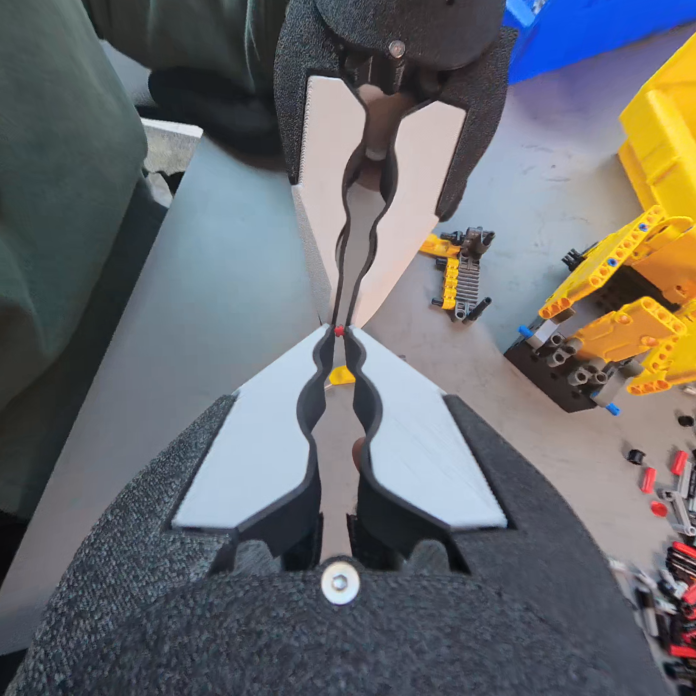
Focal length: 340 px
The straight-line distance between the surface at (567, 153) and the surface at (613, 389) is twenty-two centimetres.
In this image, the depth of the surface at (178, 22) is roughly twenty-four centimetres.
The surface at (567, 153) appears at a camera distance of thirty centimetres.
